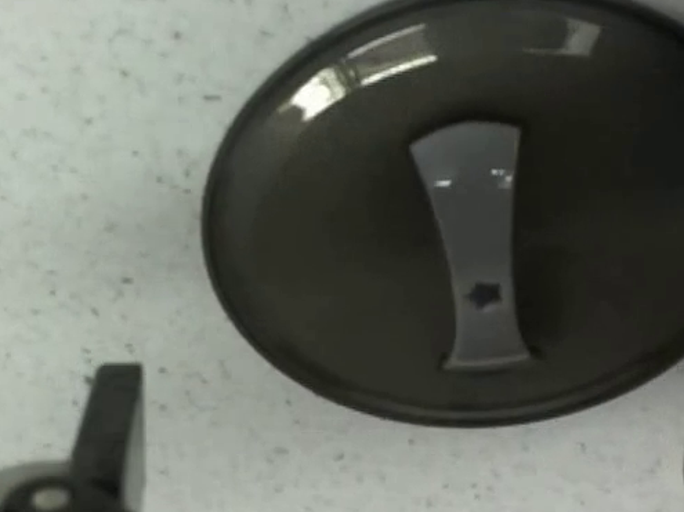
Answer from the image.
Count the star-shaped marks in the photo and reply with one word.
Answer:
One
Depth to the spot at pixel [451, 487], please. Measure in millimeters.
Answer:
276 mm.
Along the viewing direction, how far away is the spot at pixel [380, 305] (millimeters)?
Answer:
222 mm.
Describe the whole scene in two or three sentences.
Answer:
A dark, shiny round lid with a grey handle lies on a pale speckled surface, running off the right side of the view. Bright reflections show along its upper edge. Part of a dark gripper is visible in the lower left corner.
What is the direct line distance between the spot at pixel [290, 58] and the lid at pixel [482, 211] (millimeters)?
Answer:
47 mm.
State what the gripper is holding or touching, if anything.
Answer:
The gripper does not appear to be holding or touching anything.
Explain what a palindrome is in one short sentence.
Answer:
A palindrome is a word or phrase that reads the same forwards and backwards.
